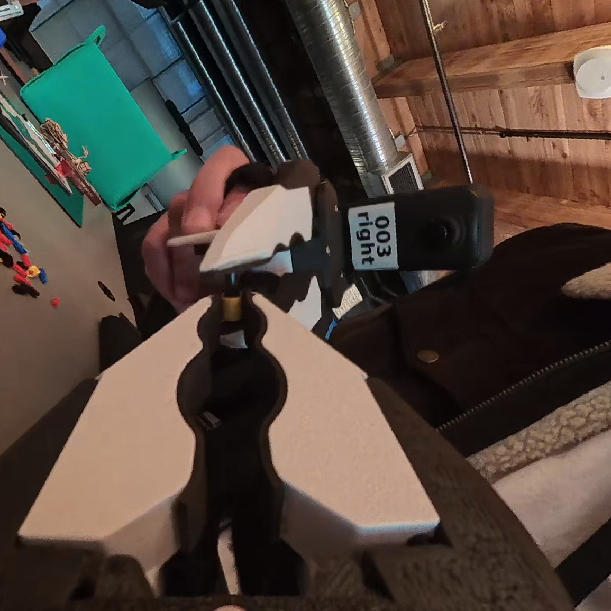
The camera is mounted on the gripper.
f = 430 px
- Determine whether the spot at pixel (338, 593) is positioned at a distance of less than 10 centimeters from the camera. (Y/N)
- Y
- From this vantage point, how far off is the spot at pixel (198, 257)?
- Looks like 22.2 centimeters.
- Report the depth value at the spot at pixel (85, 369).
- I'd estimate 32.4 centimeters.
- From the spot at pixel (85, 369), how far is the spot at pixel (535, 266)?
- approx 37.1 centimeters
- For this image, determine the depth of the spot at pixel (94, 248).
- Around 67.8 centimeters.
